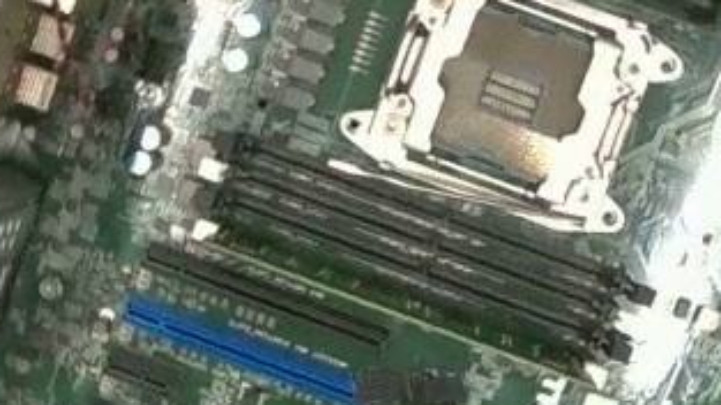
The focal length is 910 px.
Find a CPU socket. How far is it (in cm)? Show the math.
Location: (512, 93)
Endpoints: (396, 59), (625, 138)
Apparent span = √((625 − 396)² + (138 − 59)²) = 242 px
True span ≈ 8.3 cm
Depth = focal length × true span / apparent span = 910 × 8.3 / 242 = 31.2 cm
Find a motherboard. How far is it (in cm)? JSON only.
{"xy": [408, 77], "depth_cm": 31.2}
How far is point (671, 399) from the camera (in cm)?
31.6
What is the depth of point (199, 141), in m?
0.315
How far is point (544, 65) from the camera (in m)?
0.311
